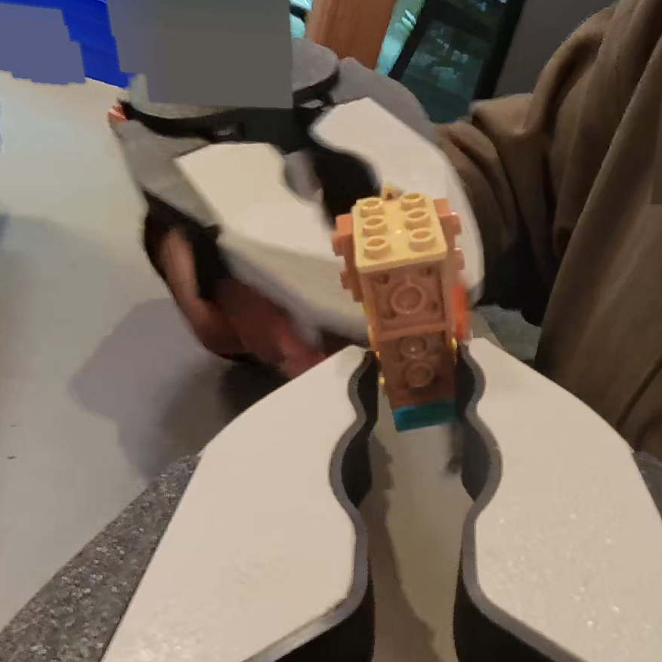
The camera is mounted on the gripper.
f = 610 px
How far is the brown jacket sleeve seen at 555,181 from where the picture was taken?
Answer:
41.5cm
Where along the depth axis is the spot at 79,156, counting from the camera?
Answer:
44.1cm
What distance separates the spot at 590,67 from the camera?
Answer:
37.8cm
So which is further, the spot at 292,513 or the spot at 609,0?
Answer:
The spot at 609,0
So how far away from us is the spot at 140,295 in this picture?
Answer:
32.5cm
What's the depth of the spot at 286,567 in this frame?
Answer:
7.5cm
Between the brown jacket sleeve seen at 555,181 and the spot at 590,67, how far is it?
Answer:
7.1cm
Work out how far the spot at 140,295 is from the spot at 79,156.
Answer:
16.4cm
